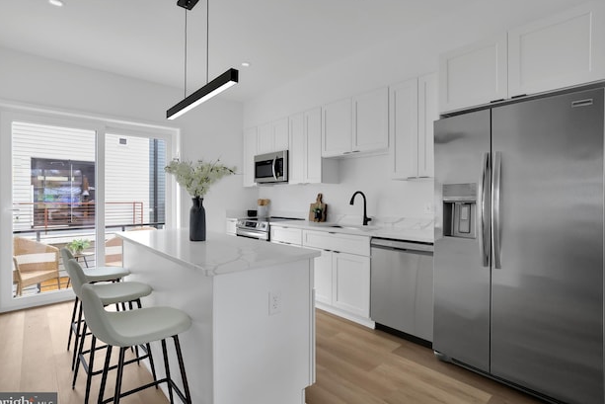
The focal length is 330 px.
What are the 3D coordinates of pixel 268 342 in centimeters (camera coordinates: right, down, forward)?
(-18, 75, 177)

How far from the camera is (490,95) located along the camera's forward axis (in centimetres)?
231

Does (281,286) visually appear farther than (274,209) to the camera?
No

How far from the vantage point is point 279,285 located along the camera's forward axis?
71.1 inches

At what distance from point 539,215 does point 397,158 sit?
4.74 feet

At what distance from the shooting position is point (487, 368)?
2.20 metres

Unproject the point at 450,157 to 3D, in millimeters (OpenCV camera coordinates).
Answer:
(1066, -318, 2385)

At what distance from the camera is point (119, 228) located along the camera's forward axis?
433cm

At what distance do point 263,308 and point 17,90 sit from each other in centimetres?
378

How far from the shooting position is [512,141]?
2071 millimetres

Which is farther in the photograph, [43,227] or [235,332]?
[43,227]

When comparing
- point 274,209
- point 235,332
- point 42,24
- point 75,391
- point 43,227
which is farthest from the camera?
point 274,209

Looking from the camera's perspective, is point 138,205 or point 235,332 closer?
point 235,332

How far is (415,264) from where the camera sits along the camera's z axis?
2.75 m

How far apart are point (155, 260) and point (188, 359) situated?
80 centimetres

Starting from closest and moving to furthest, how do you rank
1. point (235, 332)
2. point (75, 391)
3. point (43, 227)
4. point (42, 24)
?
point (235, 332), point (75, 391), point (42, 24), point (43, 227)

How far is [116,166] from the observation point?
14.1 ft

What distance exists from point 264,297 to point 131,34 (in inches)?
115

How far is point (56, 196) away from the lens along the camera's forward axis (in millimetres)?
3872

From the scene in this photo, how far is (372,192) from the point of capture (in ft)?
12.5

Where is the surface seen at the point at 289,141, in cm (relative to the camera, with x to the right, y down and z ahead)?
(-17, -80, 445)

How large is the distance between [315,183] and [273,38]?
5.46ft

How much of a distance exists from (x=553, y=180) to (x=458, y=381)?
143cm
